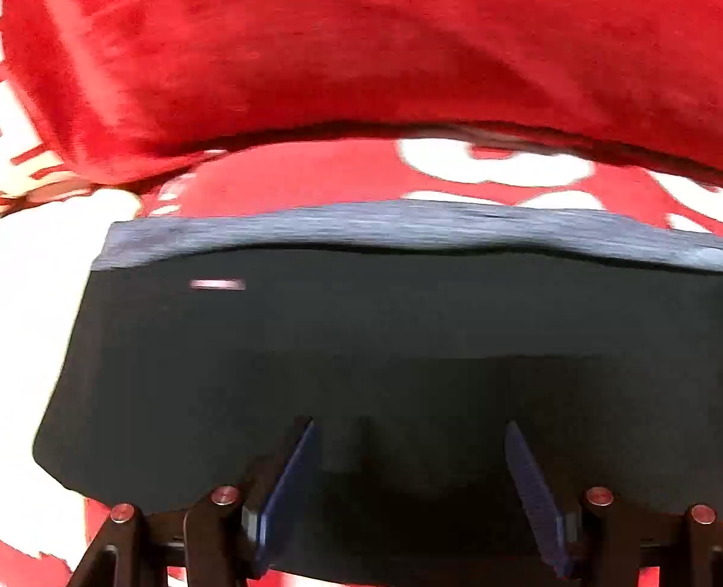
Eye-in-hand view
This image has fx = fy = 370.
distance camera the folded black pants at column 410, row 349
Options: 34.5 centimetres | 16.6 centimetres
16.6 centimetres
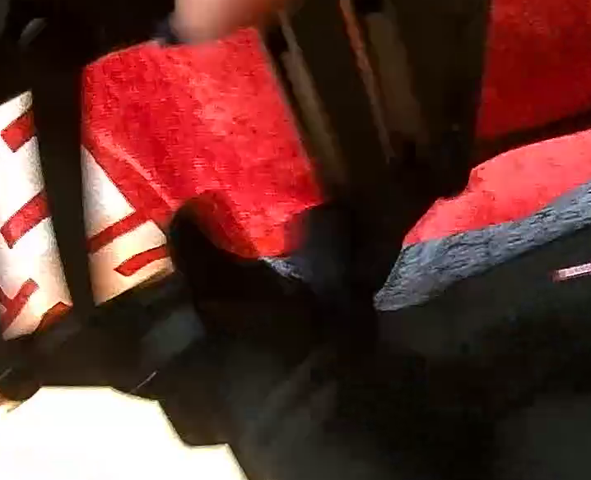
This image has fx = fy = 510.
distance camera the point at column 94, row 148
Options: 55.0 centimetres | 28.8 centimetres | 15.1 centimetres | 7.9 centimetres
28.8 centimetres
